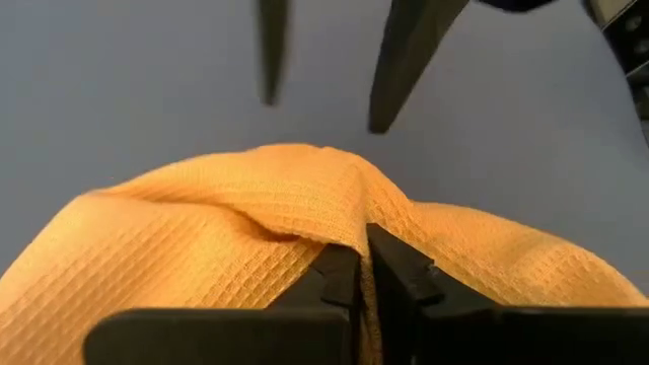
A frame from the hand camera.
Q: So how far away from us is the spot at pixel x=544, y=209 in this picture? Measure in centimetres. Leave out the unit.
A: 19
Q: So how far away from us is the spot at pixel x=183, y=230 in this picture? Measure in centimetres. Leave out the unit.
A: 10
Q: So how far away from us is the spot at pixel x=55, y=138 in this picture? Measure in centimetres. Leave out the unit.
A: 20
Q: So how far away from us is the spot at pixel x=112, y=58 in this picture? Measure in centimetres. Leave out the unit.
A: 22
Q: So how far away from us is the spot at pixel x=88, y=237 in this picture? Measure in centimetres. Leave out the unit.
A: 10
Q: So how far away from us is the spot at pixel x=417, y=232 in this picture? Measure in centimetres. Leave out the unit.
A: 11
